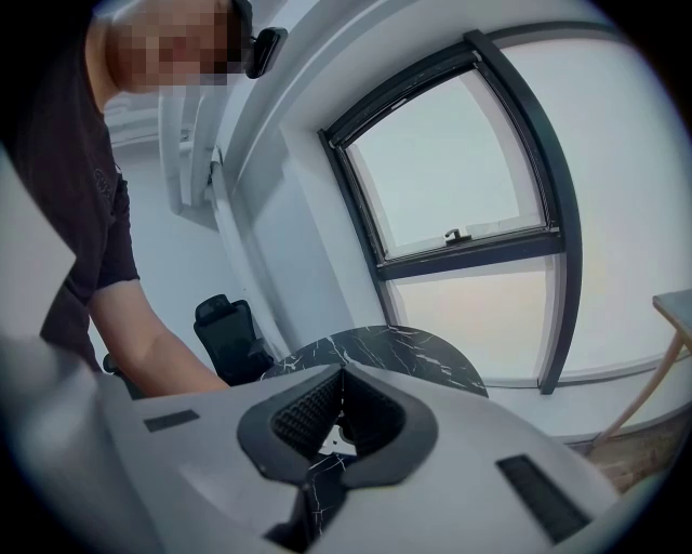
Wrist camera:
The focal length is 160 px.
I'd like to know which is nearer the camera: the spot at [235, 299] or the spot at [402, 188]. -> The spot at [402, 188].
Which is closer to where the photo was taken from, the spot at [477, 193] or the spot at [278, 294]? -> The spot at [477, 193].
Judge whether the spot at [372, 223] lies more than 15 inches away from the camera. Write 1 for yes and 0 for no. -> 1
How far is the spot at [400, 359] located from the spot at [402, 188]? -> 29.1 inches.
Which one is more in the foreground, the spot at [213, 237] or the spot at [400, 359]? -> The spot at [400, 359].
